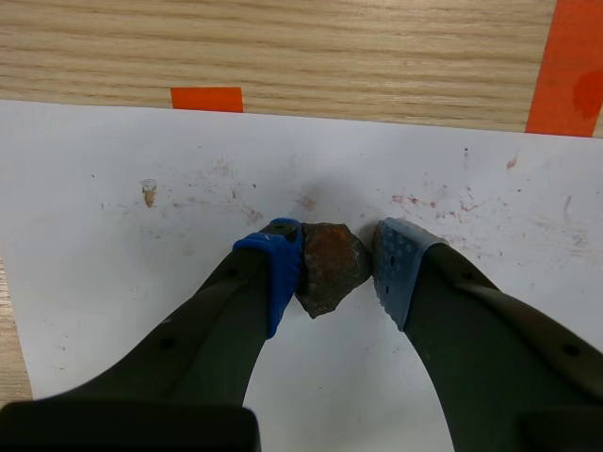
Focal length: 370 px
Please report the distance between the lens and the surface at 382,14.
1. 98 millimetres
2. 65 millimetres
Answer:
1
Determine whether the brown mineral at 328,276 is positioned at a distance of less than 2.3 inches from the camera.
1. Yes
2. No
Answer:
2
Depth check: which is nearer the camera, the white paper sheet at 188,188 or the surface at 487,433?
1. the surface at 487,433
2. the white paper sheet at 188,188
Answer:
1
